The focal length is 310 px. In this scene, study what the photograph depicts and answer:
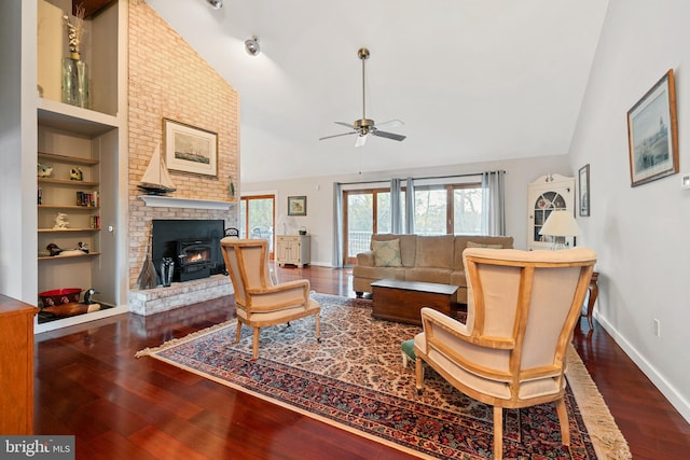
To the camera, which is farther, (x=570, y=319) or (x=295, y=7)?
(x=295, y=7)

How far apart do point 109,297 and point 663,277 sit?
5.72 metres

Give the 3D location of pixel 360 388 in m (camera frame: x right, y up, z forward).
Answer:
(0.11, -1.12, 2.18)

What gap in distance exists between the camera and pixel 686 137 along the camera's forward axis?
1902mm

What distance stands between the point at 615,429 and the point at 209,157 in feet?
18.3

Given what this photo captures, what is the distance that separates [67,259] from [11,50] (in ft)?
7.99

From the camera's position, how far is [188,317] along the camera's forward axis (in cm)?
381

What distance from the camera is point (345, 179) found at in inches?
305

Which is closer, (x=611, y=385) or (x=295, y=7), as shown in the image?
(x=611, y=385)

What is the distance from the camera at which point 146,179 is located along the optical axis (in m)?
4.11

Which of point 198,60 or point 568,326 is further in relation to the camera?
point 198,60

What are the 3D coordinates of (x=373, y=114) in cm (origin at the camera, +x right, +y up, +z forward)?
(50, 200, 536)

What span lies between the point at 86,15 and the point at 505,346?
6.23m

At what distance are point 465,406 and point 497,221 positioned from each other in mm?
4824

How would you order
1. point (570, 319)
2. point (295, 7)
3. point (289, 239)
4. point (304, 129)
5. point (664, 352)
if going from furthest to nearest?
point (289, 239)
point (304, 129)
point (295, 7)
point (664, 352)
point (570, 319)

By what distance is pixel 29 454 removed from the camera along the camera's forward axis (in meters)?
1.37

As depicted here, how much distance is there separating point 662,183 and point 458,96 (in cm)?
307

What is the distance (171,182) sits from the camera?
14.6 feet

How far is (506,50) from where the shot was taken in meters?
3.80

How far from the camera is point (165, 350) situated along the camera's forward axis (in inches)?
111

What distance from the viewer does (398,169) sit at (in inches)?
280

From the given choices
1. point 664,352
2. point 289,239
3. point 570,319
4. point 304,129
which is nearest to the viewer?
point 570,319

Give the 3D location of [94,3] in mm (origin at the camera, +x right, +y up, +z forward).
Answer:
(-3274, 2957, 4035)
